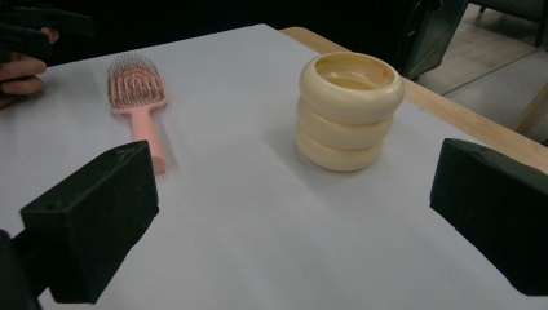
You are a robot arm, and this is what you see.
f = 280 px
closest to lens, pixel [498, 238] or pixel [487, 23]	pixel [498, 238]
pixel [520, 69] distance from lens (m)	2.150
pixel [327, 57] vs pixel [533, 206] depth delta (m)	0.237
